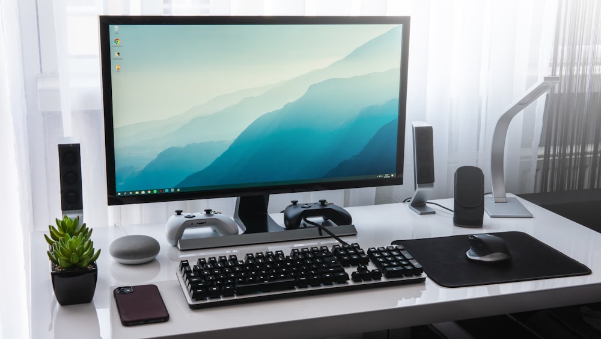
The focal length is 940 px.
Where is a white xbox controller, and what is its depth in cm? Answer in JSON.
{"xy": [198, 222], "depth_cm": 196.7}
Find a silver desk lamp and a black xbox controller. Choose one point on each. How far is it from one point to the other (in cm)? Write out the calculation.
Silver desk lamp: at (499, 151), depth: about 222.8 cm
Black xbox controller: at (314, 211), depth: about 204.9 cm
Gap across the image: about 45.9 cm
Depth gap = 222.8 - 204.9 = 17.9 cm
Straight-line distance = sqrt(gap across the image^2 + depth gap^2) = sqrt(45.9^2 + 17.9^2) = 49.3 cm
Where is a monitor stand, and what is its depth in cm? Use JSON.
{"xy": [261, 228], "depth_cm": 200.4}
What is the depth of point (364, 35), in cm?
199.8
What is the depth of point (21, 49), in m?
2.06
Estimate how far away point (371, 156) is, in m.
2.06
